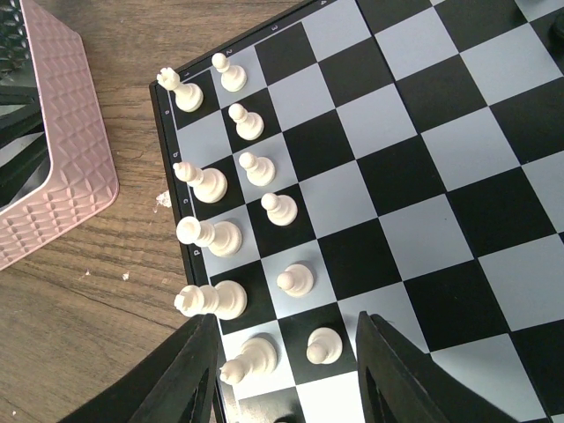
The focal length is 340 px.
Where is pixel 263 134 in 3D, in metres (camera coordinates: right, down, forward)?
(-0.009, -0.044, 0.195)

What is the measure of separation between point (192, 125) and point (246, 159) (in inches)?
2.54

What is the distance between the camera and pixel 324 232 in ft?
0.564

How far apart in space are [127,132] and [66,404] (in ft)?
0.621

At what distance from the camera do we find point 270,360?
0.533 ft

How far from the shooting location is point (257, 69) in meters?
0.205

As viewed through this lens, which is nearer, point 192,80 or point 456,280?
point 456,280

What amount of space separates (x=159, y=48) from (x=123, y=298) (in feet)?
0.607

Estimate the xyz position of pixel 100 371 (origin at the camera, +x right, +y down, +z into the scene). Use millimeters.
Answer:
(-116, 103, 220)

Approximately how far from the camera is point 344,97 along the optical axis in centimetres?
18.3

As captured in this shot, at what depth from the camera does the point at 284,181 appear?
18.5cm

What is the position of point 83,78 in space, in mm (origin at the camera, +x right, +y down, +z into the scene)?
(-153, -103, 264)

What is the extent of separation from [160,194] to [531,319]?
0.212 m

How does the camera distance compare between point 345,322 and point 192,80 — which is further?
point 192,80

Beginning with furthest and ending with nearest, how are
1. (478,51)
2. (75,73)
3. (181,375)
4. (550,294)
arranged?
(75,73) > (478,51) > (550,294) > (181,375)

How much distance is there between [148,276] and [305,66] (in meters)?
0.162

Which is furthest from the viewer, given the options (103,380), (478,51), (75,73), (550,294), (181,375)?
(75,73)

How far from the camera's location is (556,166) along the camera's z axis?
0.474ft

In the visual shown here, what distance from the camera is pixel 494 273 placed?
14.4cm

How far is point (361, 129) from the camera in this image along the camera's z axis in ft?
0.578

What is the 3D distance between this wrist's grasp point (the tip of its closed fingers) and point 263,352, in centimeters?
7.5

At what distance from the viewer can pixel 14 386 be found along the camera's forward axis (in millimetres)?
241

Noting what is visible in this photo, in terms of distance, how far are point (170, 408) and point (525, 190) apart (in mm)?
158

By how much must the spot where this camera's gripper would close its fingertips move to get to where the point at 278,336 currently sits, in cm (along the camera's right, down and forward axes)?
(-0.2, 2.7, 7.4)

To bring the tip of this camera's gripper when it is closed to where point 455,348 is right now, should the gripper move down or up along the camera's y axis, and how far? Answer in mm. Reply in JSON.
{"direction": "down", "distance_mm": 23}

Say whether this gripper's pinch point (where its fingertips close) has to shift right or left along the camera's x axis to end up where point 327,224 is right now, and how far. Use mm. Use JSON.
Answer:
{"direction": "right", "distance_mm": 22}

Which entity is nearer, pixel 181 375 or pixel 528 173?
pixel 181 375
